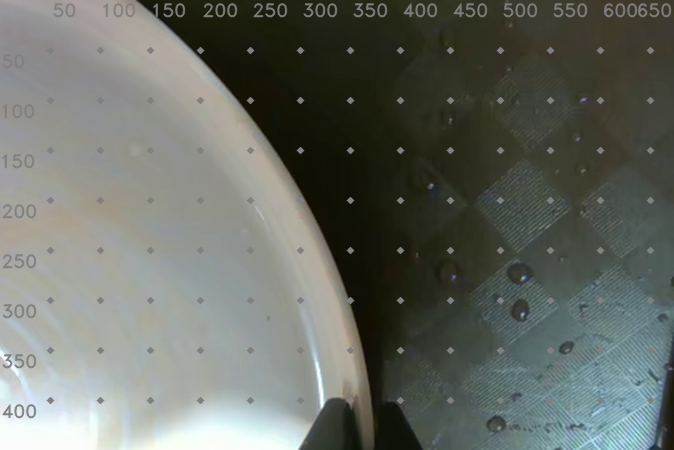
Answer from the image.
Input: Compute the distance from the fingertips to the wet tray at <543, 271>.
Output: 44 mm
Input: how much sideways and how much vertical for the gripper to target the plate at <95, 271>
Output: 53 mm to the left and 22 mm up
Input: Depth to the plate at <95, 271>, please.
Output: 103 mm
